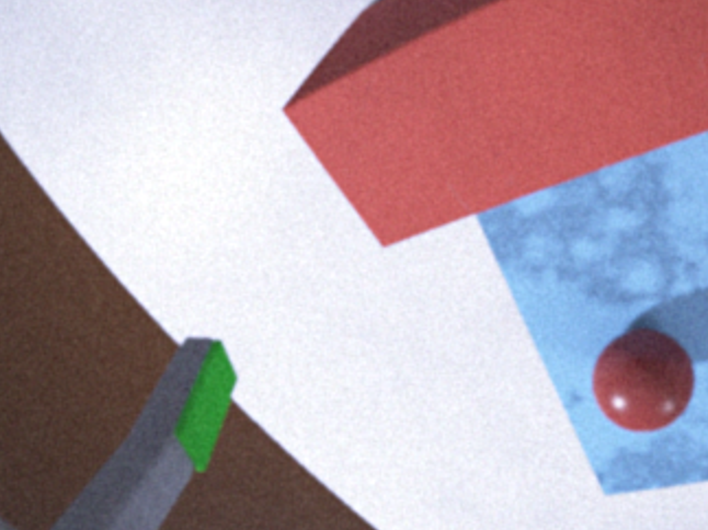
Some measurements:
Input: how much farther is the ball at (643, 379) compared to the block at (586, 44)
Measure in inches. Reply in plain English.
Output: The range offset of the ball at (643, 379) beyond the block at (586, 44) is 4.2 inches.
Input: From the camera, how far is the point at (676, 47)? Measure in inches. Reply in plain English.
Output: The depth at the point at (676, 47) is 4.5 inches.
Input: Along the viewing direction, how far away is the point at (18, 309)? Measure in inches. Reply in plain English.
Output: Measured from the camera, the point at (18, 309) is 79.7 inches away.
Input: How far from the camera would you say the point at (638, 406) is? Measure in inches. Reply in plain English.
Output: The point at (638, 406) has a depth from the camera of 9.0 inches.
Input: Which of the two, the point at (16, 99) or the point at (573, 33), is further from the camera? Reply in plain English.
Output: In this photo, of the point at (16, 99) and the point at (573, 33), the more distant one is the point at (16, 99).
Input: depth from camera for the point at (489, 226)
Measure in inches. Reply in plain English.
Output: The point at (489, 226) is at a depth of 9.6 inches.
Input: What's the depth of the point at (147, 344) in this frame? Measure in inches. Reply in plain English.
Output: The camera sees the point at (147, 344) at a depth of 75.6 inches.
